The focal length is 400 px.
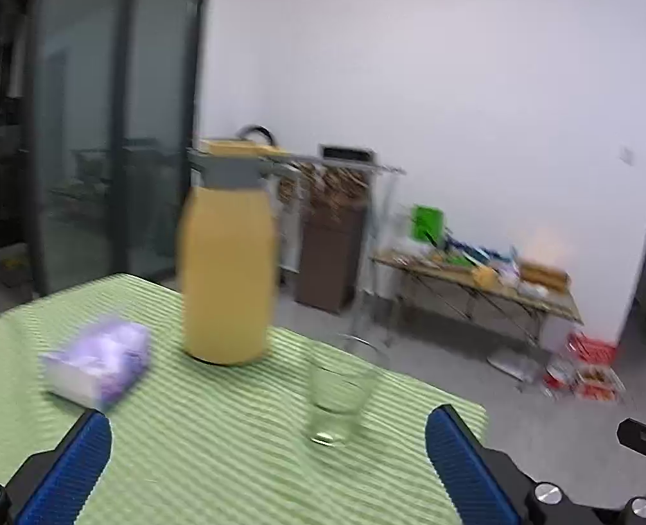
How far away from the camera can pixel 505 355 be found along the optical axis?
2101mm

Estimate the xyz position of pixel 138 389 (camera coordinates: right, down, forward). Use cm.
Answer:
(-23.2, 16.0, 44.3)

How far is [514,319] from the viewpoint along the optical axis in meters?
2.222

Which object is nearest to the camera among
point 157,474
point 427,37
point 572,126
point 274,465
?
point 157,474

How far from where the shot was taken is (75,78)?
167.3 cm

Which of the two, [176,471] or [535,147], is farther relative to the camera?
[535,147]

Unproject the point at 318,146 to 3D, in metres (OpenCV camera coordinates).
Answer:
(-0.014, -0.790, 2.599)

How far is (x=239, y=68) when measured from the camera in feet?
8.927

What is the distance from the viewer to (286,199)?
2140mm

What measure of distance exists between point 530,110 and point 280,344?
210.0cm

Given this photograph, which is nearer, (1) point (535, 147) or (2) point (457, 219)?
(1) point (535, 147)

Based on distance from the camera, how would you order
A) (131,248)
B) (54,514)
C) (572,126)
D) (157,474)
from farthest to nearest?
(131,248), (572,126), (157,474), (54,514)

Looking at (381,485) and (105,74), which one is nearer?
(381,485)

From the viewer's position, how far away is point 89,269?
2.090 m

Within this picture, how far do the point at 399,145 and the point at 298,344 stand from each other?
2005mm

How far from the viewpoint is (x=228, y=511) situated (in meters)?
0.296

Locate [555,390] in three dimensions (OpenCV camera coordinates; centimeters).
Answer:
(128.3, 64.2, 178.9)

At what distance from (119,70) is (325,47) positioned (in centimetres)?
132.8

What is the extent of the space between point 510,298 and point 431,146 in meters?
1.021

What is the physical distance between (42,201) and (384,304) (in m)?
2.180

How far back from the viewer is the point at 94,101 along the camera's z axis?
1824mm

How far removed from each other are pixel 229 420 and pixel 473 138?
2183 millimetres

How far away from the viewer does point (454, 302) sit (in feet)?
7.758
